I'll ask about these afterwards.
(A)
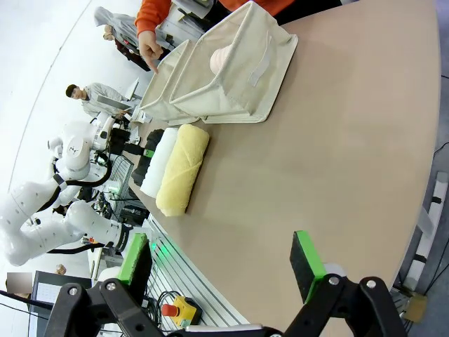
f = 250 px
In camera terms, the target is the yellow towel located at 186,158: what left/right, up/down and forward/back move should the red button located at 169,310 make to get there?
6.5 cm to the right, 41.8 cm up, 3.9 cm back
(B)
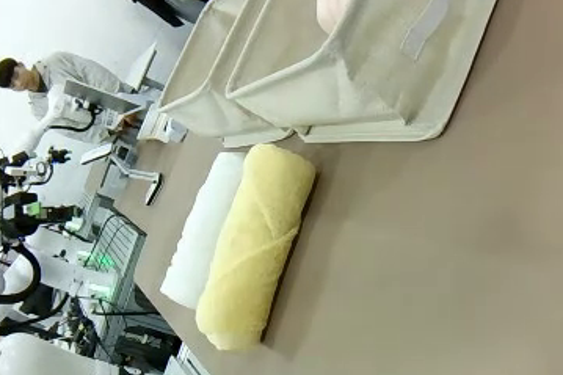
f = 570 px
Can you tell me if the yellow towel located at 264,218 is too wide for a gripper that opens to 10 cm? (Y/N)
N
